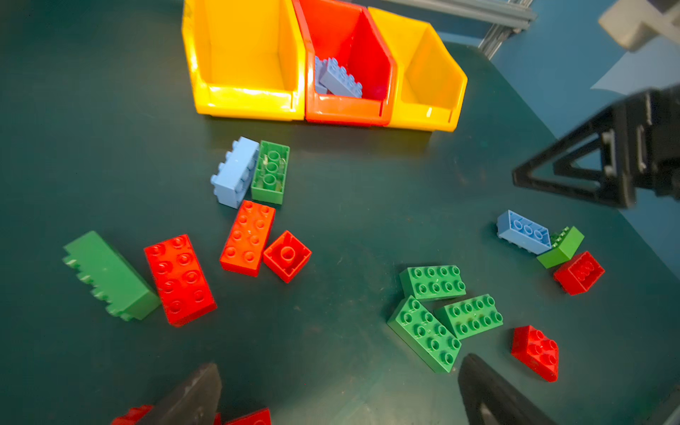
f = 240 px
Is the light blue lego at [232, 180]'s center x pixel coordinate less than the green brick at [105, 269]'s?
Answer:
No
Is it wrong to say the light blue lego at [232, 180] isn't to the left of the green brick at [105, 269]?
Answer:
No
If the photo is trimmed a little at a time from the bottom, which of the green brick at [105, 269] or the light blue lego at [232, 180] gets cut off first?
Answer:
The green brick
